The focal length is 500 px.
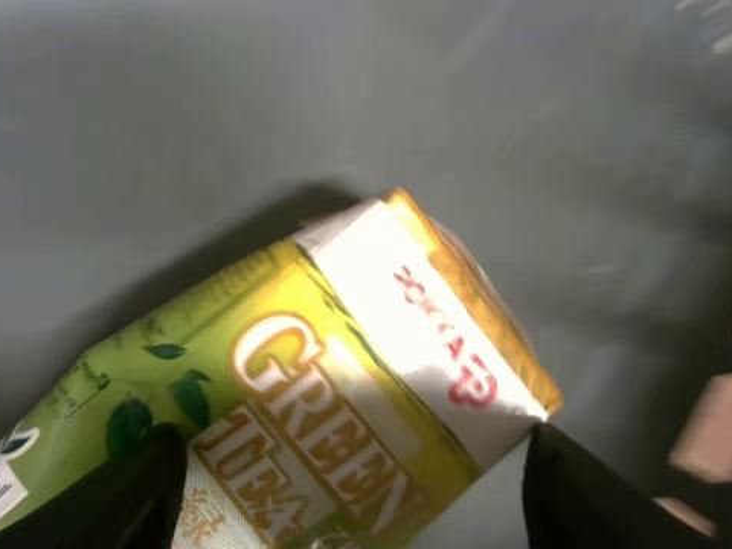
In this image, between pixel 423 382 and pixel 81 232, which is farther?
pixel 81 232

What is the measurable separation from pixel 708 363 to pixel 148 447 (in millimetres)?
136

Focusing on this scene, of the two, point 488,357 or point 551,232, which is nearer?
point 488,357

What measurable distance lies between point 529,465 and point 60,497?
70 mm

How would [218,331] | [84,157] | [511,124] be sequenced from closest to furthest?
[218,331]
[84,157]
[511,124]

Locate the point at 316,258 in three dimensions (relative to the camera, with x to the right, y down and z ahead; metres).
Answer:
(-0.009, -0.003, 0.087)

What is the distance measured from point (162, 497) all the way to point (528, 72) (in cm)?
13.0

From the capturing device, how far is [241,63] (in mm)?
116

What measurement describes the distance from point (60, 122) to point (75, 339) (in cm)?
4.9

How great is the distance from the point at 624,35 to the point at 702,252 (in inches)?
2.55

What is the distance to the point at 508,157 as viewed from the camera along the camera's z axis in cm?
13.4

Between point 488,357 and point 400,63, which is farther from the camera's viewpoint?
point 400,63

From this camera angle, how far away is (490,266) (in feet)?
0.443

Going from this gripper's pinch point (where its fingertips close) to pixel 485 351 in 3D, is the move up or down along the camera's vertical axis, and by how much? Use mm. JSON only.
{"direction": "up", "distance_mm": 20}

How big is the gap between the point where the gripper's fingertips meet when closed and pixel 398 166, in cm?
7.1

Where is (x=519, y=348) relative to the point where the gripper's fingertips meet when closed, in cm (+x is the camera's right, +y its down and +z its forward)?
(3.4, -2.0, 0.1)

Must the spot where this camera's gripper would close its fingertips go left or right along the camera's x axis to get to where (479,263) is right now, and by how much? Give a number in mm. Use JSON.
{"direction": "right", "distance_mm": 35}

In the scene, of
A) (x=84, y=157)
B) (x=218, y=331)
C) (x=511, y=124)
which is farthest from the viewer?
(x=511, y=124)

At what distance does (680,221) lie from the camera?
0.145 metres

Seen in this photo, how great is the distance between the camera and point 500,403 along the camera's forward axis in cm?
9.2

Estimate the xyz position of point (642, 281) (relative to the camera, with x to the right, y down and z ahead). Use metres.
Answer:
(0.079, 0.002, 0.144)

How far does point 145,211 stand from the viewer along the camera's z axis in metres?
0.113

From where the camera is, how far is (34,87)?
0.347 feet

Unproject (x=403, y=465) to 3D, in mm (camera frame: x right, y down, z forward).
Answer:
(7, 34, 89)

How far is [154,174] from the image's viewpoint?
4.45 inches

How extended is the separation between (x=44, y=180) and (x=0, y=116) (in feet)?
0.053

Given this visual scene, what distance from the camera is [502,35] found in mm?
131
